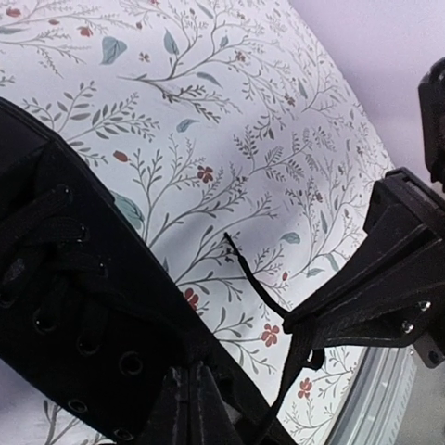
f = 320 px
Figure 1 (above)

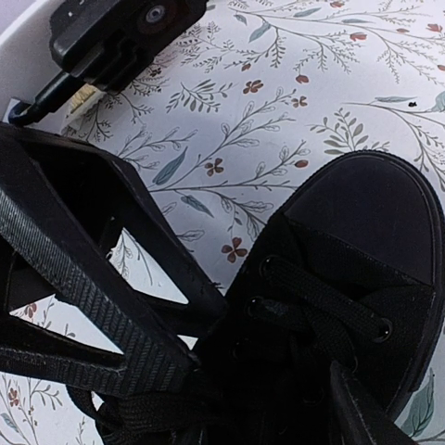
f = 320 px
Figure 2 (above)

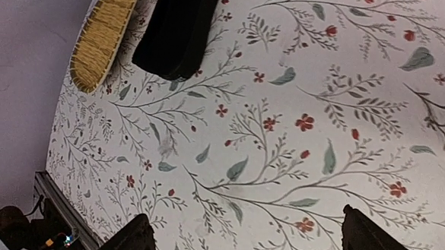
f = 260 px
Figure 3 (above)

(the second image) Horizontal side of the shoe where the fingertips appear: left
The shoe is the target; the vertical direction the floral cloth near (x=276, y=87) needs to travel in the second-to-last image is down.
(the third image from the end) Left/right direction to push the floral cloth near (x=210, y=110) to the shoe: left.
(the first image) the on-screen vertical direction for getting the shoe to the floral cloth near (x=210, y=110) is up
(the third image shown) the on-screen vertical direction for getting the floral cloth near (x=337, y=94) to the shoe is up
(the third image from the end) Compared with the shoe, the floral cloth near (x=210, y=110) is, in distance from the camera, farther.
